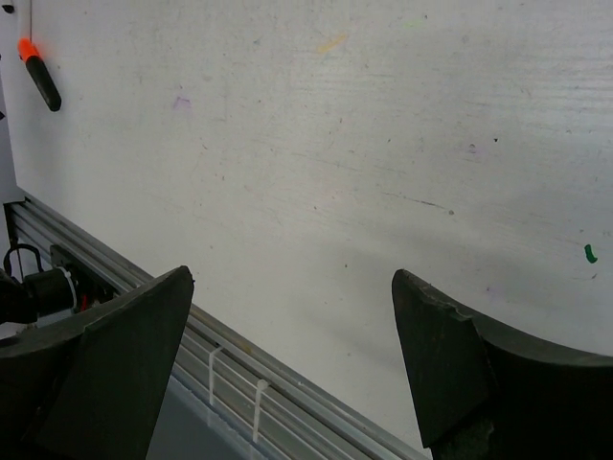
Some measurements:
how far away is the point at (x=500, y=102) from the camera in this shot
17.2 cm.

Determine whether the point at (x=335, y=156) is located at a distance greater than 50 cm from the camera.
No.

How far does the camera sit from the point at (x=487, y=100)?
17.5 cm.

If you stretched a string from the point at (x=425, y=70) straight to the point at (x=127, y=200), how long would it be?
35.2 cm.

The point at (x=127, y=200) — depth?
42.0 cm.

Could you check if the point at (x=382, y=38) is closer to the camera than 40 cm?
Yes.

